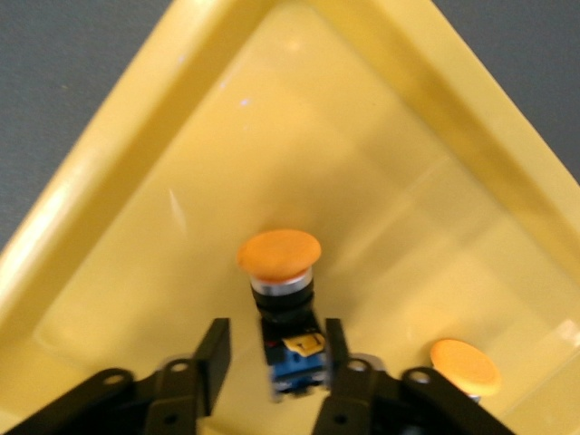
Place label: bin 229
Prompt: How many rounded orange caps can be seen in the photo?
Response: There are two rounded orange caps.

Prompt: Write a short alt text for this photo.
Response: A black gripper reaches into a yellow tray holding push buttons with orange caps.

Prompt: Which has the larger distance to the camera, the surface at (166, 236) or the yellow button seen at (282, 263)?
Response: The surface at (166, 236)

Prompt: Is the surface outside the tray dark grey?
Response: Yes, the surface around the tray is dark grey.

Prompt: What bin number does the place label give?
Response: The label gives bin 229.

